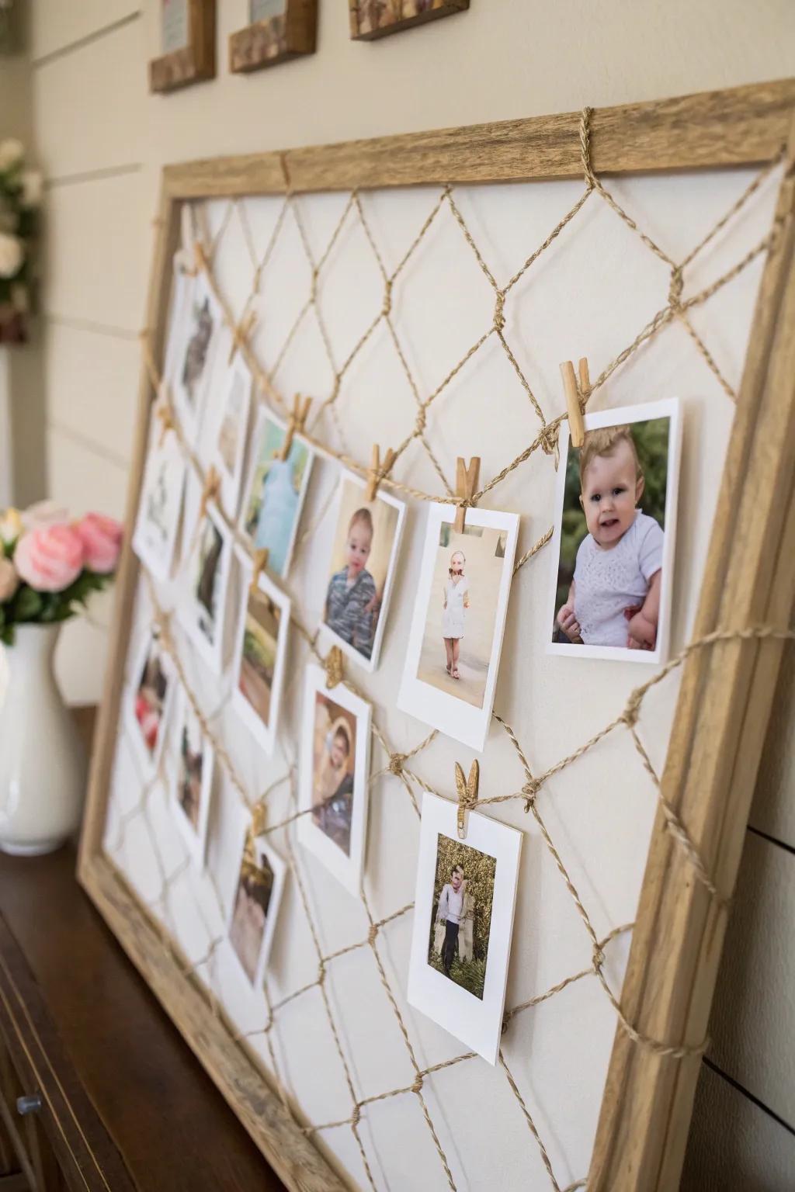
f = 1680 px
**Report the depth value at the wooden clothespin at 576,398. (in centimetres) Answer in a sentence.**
It's 68.8 centimeters away.

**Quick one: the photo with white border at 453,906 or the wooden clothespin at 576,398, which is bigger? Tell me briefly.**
the photo with white border

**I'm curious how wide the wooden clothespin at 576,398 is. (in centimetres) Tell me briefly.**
0.8 centimeters

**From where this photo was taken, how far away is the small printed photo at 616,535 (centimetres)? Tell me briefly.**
67.3 centimeters.

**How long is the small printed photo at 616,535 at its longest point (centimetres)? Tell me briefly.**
Around 10.1 centimeters long.

